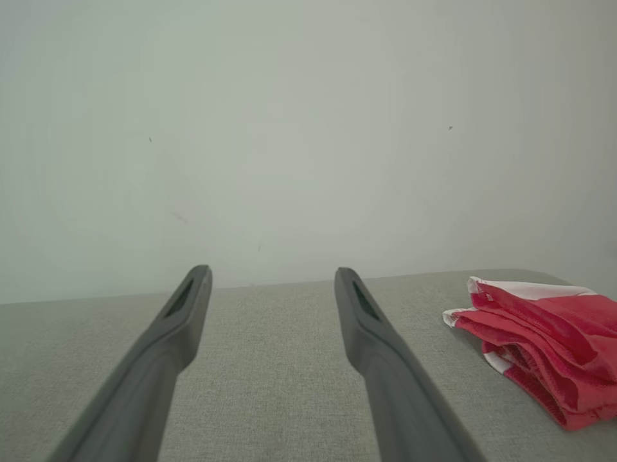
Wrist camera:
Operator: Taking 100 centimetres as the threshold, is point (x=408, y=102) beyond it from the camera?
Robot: no
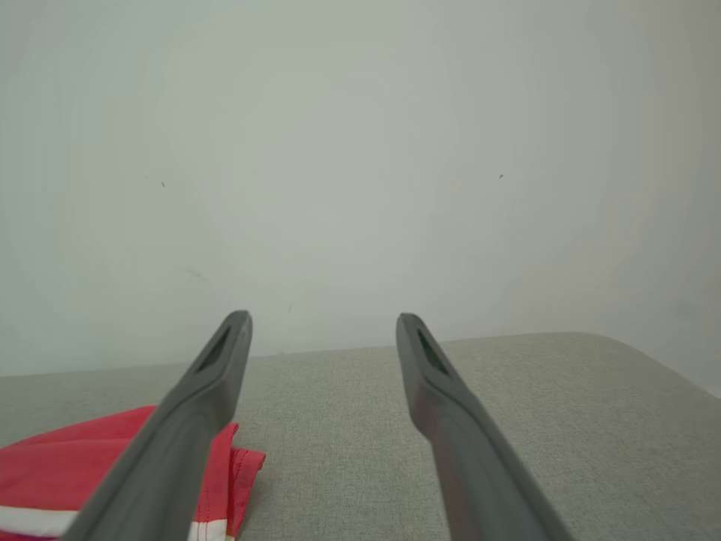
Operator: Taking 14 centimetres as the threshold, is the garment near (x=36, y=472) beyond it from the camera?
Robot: yes
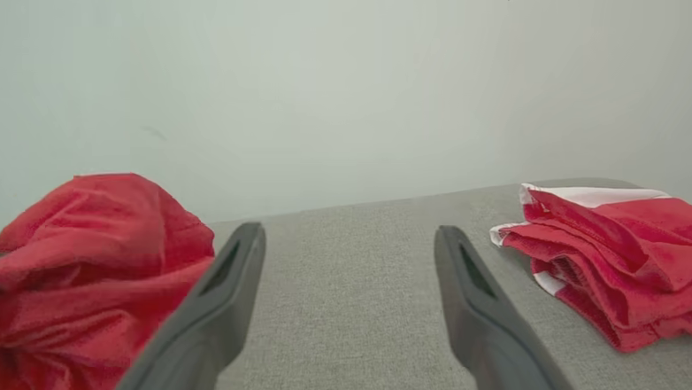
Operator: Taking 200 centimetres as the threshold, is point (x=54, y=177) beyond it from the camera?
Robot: no
